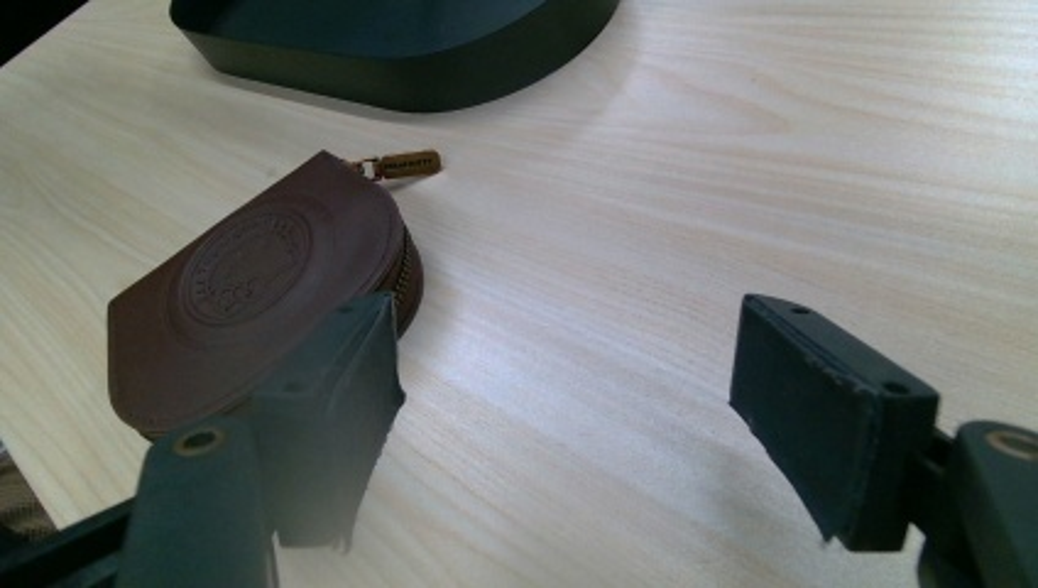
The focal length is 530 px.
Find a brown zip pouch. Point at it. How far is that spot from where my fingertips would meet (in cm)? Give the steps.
Where the fingertips would meet: pixel (560, 324), depth ≈ 11.2 cm
Brown zip pouch: pixel (312, 248), depth ≈ 17.6 cm
Ahead = object depth - fingertip depth = 17.6 - 11.2 = 6.4 cm
Right of the fingertips ≈ -7.7 cm
Down from the fingertips ≈ -2.1 cm
Distance = √(ahead² + right² + down²) = √(6.4² + (-7.7)² + (-2.1)²) = 10.2 cm
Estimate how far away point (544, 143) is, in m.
0.212
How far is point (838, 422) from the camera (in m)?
0.070
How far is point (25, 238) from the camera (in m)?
0.286
